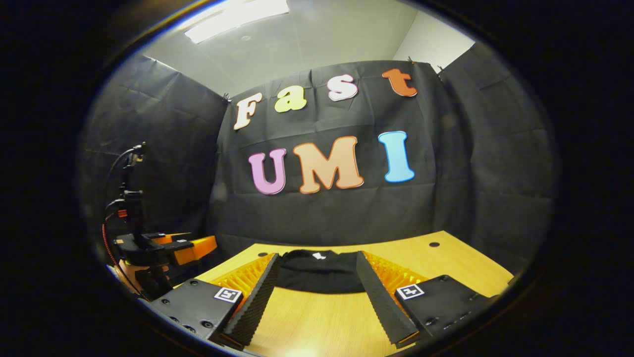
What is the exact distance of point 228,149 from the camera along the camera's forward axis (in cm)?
110.2

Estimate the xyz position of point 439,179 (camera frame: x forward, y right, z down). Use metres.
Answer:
(0.660, 0.656, -0.087)

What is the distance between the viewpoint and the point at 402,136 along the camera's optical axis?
0.72m

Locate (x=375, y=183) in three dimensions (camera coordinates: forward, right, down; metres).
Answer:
(0.785, 0.316, -0.059)

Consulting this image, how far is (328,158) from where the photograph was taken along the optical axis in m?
0.85

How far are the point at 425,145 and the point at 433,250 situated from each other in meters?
0.58

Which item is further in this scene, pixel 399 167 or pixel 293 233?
pixel 293 233

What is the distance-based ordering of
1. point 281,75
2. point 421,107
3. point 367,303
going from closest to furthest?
point 367,303 → point 421,107 → point 281,75

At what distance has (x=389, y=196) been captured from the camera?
76.2 centimetres

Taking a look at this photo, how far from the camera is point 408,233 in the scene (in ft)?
2.38

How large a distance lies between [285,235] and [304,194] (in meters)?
0.32

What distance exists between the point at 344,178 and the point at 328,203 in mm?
172

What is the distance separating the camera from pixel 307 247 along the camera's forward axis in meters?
0.82

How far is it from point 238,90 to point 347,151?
1232 mm

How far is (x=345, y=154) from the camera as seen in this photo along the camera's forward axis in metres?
0.82

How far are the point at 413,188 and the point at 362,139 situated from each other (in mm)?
391

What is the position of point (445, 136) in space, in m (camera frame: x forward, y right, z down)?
(0.627, 0.731, -0.359)

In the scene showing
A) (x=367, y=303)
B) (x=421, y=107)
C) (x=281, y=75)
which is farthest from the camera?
(x=281, y=75)

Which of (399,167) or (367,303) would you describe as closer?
(367,303)

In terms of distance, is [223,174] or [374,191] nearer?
[374,191]

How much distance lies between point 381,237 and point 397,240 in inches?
4.03

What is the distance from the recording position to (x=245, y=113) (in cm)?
104.0

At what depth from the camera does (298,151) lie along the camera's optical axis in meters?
0.90
